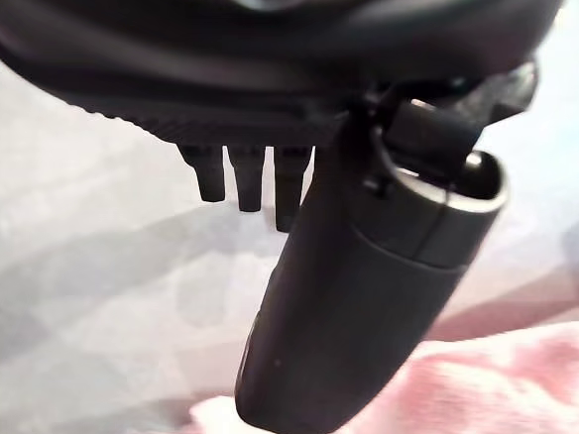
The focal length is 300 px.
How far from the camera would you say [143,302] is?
237 millimetres

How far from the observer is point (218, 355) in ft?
0.749

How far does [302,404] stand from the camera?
0.086 m

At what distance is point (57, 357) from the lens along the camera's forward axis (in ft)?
0.927

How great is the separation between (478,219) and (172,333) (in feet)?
0.799

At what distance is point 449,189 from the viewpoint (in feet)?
0.167

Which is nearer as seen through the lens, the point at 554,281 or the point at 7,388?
the point at 554,281

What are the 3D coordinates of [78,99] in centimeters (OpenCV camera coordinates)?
(-4.0, -2.2, 5.6)

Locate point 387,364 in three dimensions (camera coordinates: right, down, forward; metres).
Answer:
(0.024, 0.036, 0.072)

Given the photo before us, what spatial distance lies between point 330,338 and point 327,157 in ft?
0.136

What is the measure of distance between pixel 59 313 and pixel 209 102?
0.309m

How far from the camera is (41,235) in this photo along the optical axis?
0.250 metres

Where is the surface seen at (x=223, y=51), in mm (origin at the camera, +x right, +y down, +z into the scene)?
(-10, -24, 44)

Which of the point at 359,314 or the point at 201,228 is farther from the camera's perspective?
the point at 201,228

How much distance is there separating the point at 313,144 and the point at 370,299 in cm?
3.9

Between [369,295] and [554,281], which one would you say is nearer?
[369,295]

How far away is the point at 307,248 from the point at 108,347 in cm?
27.8

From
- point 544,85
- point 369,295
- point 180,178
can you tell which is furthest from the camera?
point 180,178

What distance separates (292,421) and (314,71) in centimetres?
9.7

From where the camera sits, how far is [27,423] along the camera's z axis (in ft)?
1.041

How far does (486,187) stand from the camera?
5.2 cm

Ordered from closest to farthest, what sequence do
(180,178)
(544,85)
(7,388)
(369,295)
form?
(369,295) < (544,85) < (180,178) < (7,388)

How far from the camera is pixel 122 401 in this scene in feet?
0.889
